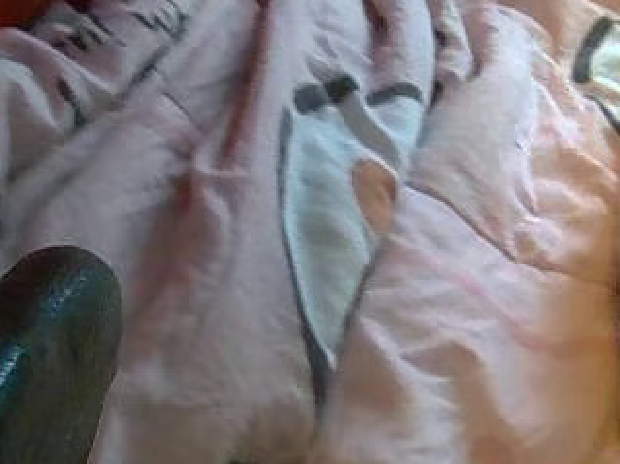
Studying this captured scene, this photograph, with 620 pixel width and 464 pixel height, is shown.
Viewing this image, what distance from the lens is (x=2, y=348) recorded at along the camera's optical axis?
2.88 inches

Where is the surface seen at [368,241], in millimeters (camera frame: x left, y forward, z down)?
(-21, 289, 4)

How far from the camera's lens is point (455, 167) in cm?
34.4

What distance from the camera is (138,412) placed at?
21.9 cm

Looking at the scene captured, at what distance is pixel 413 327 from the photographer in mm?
274

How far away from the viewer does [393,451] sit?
237 mm

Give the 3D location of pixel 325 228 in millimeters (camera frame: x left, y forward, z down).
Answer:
(-5, 279, -1)

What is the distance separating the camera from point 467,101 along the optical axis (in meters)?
0.385

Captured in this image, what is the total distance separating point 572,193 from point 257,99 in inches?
6.56

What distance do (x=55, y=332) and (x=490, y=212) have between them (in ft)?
0.913

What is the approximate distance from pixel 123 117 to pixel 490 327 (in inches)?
6.02

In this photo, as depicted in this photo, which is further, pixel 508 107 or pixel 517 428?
pixel 508 107

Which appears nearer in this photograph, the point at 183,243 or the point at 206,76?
the point at 183,243

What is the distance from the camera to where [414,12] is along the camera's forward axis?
17.24 inches

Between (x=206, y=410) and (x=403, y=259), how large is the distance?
10.4 cm

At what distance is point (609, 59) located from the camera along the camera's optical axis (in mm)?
483

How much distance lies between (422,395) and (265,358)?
0.055 m

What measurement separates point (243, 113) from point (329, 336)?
0.291 ft

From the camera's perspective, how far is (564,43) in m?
0.502

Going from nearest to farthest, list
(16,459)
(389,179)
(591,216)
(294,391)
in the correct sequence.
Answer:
(16,459)
(294,391)
(389,179)
(591,216)

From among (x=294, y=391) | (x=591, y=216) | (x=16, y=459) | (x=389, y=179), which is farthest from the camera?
(x=591, y=216)

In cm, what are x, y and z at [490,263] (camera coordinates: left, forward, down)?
(-7.2, 31.6, 1.3)

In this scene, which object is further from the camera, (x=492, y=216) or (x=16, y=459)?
(x=492, y=216)
